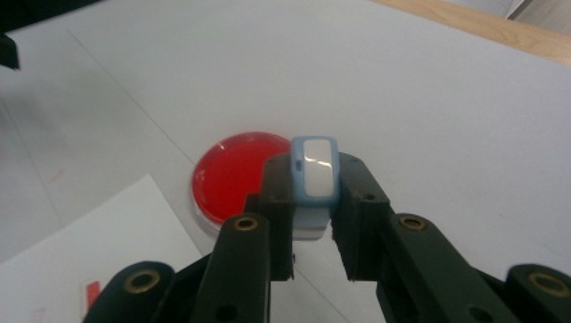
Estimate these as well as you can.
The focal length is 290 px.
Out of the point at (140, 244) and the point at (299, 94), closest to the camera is the point at (140, 244).
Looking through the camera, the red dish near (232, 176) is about 193mm away.
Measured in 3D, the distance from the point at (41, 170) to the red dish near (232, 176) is 158mm.
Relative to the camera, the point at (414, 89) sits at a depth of 254mm.
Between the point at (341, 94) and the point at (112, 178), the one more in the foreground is the point at (112, 178).
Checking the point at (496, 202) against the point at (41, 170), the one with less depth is the point at (496, 202).
